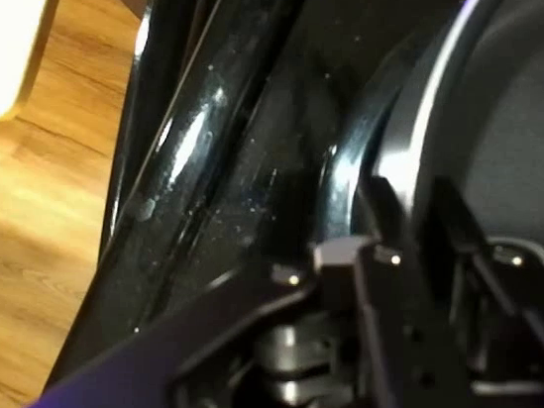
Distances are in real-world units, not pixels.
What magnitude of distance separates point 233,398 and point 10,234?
1.107 m

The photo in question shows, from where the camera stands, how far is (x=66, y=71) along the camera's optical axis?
1137 mm

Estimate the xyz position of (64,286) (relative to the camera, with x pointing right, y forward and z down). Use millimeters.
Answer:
(-321, 1141, 127)

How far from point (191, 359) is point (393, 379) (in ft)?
0.092

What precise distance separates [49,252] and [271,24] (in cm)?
96.2

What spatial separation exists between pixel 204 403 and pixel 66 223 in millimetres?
1085

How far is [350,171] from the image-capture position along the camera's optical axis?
0.243m

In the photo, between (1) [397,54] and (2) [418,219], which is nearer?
(2) [418,219]

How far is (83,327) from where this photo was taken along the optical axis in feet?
0.845

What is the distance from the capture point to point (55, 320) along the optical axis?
1143 millimetres

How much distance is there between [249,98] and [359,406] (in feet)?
0.568

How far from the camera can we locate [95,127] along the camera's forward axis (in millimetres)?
1135

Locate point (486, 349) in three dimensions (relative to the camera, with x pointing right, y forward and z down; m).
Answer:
(0.038, 0.129, 0.025)

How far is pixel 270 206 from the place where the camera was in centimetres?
25.9

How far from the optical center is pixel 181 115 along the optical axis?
255 mm

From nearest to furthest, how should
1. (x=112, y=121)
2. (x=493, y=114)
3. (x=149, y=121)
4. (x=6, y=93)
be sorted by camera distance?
(x=493, y=114), (x=149, y=121), (x=6, y=93), (x=112, y=121)

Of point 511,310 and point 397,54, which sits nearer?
point 511,310

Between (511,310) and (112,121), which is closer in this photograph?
(511,310)

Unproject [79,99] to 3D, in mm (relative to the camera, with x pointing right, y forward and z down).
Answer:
(-301, 1136, -165)

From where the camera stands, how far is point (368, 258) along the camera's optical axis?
130 mm

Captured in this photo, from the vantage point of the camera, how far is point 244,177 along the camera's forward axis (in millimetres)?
259

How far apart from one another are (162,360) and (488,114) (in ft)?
0.528

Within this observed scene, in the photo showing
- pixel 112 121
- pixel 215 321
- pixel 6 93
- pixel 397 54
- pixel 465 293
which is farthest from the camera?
pixel 112 121
